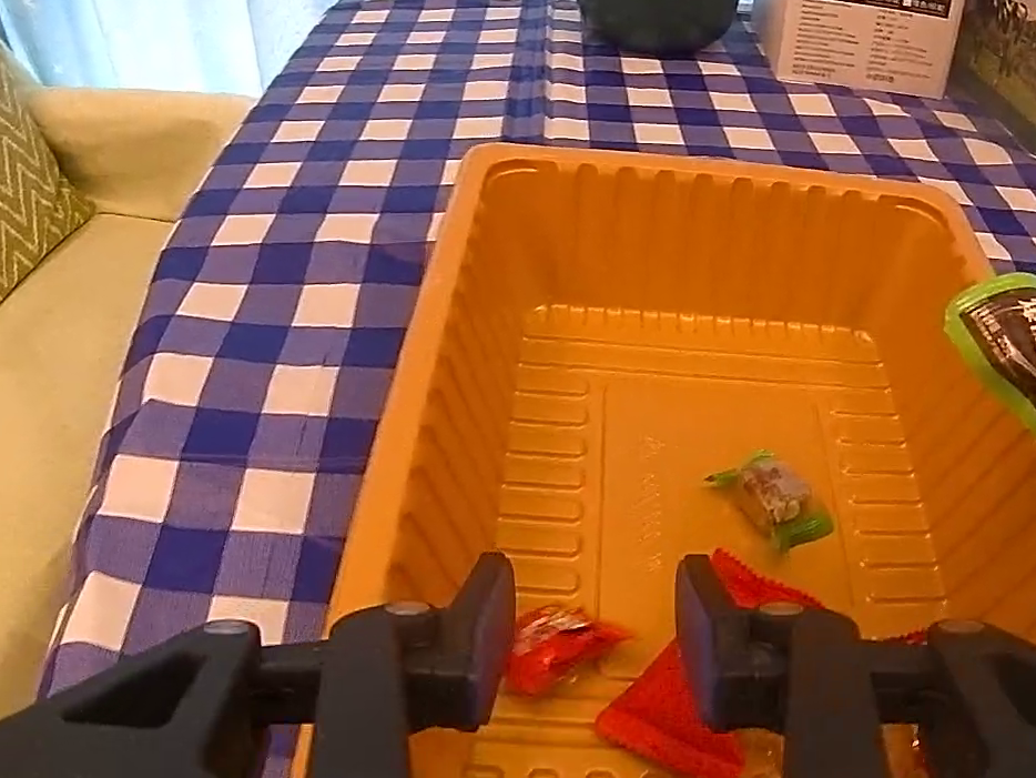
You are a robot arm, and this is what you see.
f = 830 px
Q: If a tool sweeps the red candy @ (556, 646) rightward in the camera image, does the red candy @ (556, 646) get closer to the green-wrapped candy @ (772, 496)?
A) yes
B) no
A: A)
Q: With pixel x growing to the right, is the x of the red candy @ (556, 646) minus the x of the green-wrapped candy @ (772, 496) positive or negative?
A) positive
B) negative
A: B)
Q: Cropping slivers off the image's upper edge, which object is lost sooner, the red candy @ (556, 646) or the green-wrapped candy @ (772, 496)?
A) the green-wrapped candy
B) the red candy
A: A)
